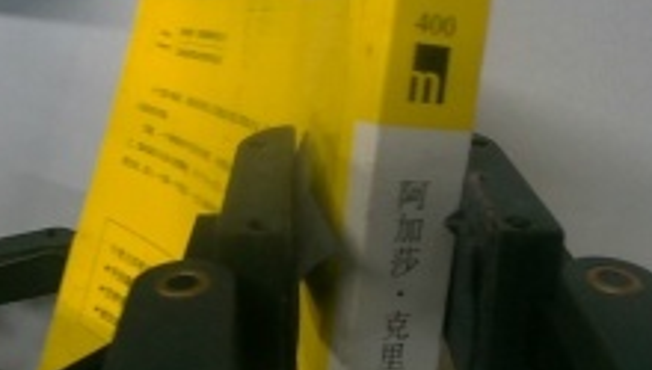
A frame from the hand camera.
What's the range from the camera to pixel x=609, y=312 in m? 0.066
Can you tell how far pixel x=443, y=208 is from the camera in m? 0.082
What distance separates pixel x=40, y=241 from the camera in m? 0.205
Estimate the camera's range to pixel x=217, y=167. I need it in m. 0.160
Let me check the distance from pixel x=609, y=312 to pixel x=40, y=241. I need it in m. 0.184
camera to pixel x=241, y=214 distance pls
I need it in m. 0.078
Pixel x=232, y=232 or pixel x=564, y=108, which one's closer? pixel x=232, y=232
